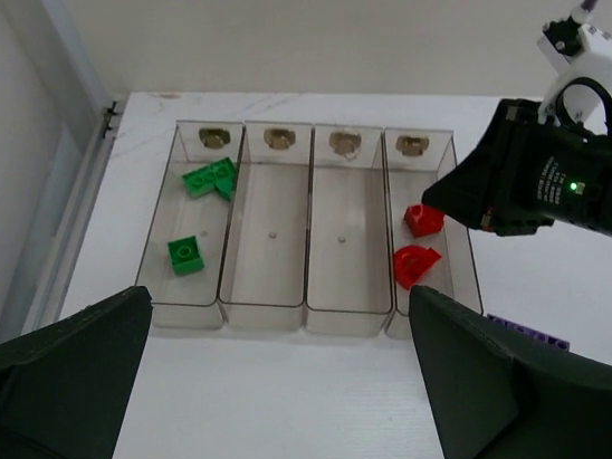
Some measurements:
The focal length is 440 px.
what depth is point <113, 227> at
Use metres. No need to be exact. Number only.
0.50
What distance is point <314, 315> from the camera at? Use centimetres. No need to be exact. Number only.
39
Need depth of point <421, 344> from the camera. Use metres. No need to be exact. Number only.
0.14
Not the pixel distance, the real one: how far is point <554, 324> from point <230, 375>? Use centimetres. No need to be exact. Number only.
33
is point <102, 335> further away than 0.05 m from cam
yes
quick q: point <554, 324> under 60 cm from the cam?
yes
